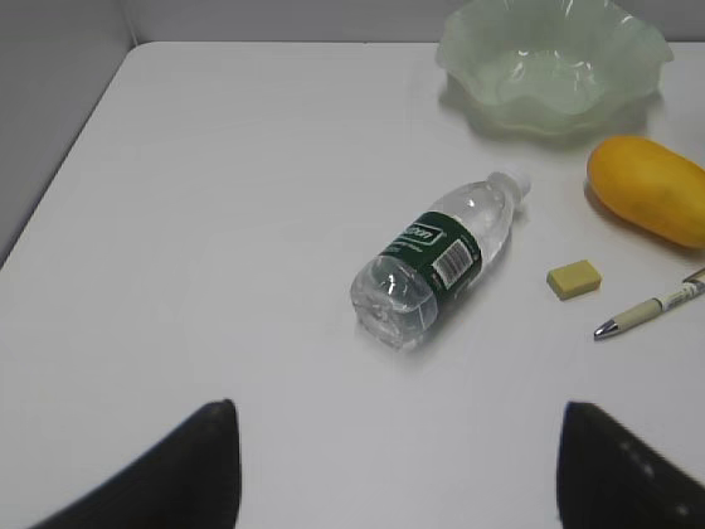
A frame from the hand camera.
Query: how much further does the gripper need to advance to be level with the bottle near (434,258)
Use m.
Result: 0.275
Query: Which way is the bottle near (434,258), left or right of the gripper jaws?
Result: right
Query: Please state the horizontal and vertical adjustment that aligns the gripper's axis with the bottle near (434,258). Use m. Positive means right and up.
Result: [0.029, -0.058]
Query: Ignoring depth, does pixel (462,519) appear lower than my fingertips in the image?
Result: yes
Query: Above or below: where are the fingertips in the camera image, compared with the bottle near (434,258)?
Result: below
